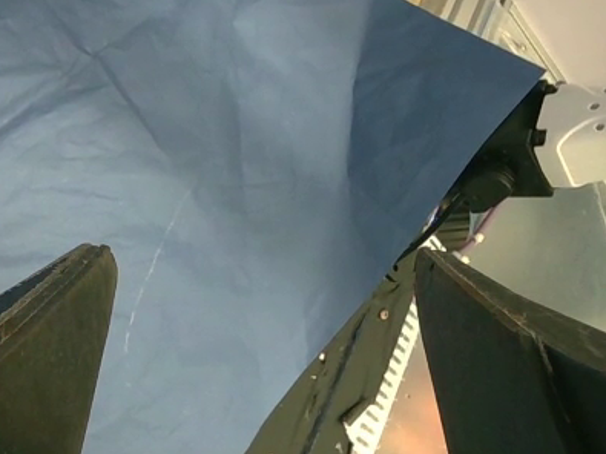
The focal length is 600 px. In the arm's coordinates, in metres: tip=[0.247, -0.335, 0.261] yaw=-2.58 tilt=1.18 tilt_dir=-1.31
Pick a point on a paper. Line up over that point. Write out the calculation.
Paper: pixel (88, 25)
Going straight down, the gripper lands at: (9, 284)
Error right in the picture ≈ 0.034 m
Error up in the picture ≈ 0.167 m
Picture right, in the arm's axes = (cos(yaw), sin(yaw)) = (cos(-2.58), sin(-2.58)) = (-0.846, -0.533)
Picture up, in the arm's axes = (-sin(yaw), cos(yaw)) = (0.533, -0.846)
Move = error right · picture right + error up · picture up = 0.034 · (-0.846, -0.533) + 0.167 · (0.533, -0.846) = (0.060, -0.159) m
Goal = tip + move = (0.247, -0.335) + (0.060, -0.159) = (0.307, -0.494) m
Length of the move = √(0.060² + (-0.159)²) = 0.170 m
Already lined up (within 0.02 m)? 0.170 ≥ 0.02, so no
